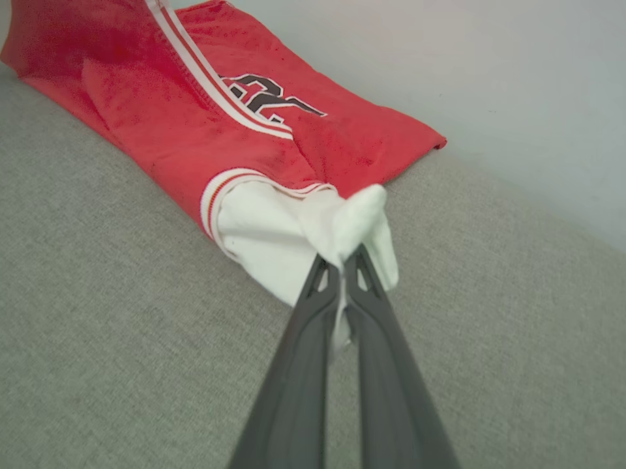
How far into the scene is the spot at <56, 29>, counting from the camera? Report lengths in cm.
24.4
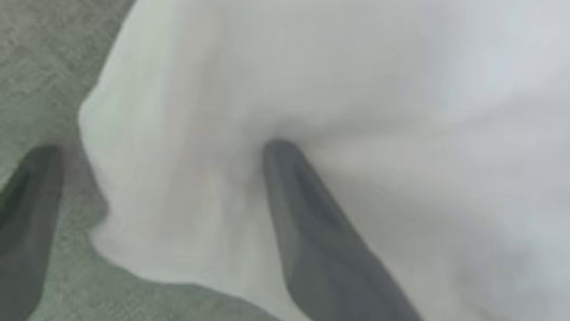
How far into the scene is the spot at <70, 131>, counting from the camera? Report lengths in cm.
8.9
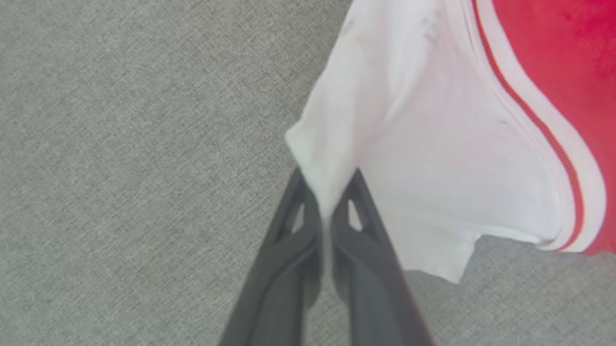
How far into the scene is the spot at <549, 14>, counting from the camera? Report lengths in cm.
16.4
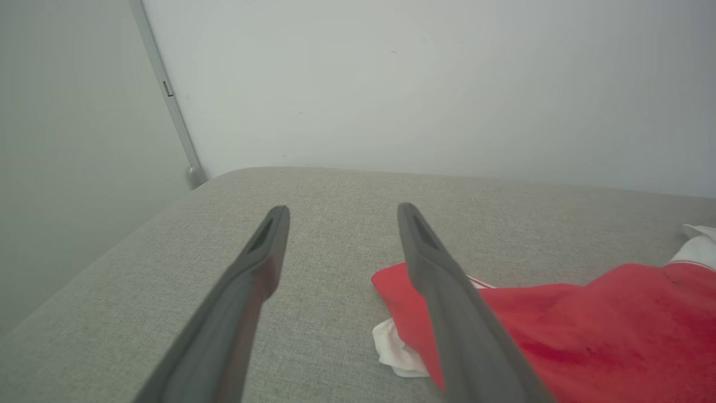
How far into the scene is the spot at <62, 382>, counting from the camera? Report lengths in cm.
18.0
